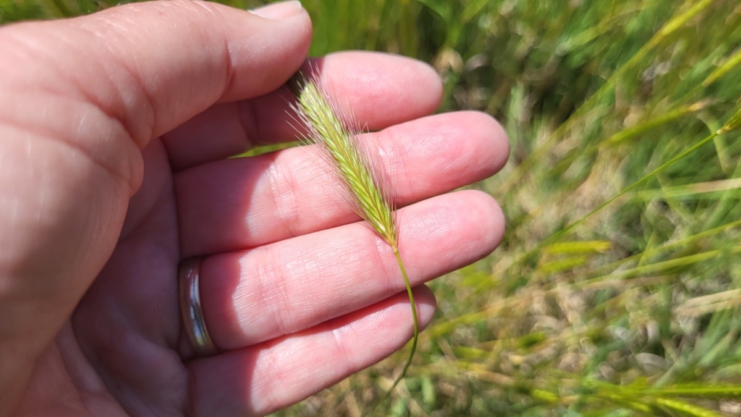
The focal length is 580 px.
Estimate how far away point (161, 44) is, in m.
0.113
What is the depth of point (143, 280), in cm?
13.1
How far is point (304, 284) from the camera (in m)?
0.131
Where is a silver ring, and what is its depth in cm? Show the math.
Pixel: (193, 307)
Edges: (185, 259), (202, 355)
Span in the image = √((202 - 185)² + (355 - 259)²) = 97 px
Real span ≈ 2.2 cm
Distance from the camera = focal length · real span / span in the image = 580 · 2.2 / 97 = 13.2 cm
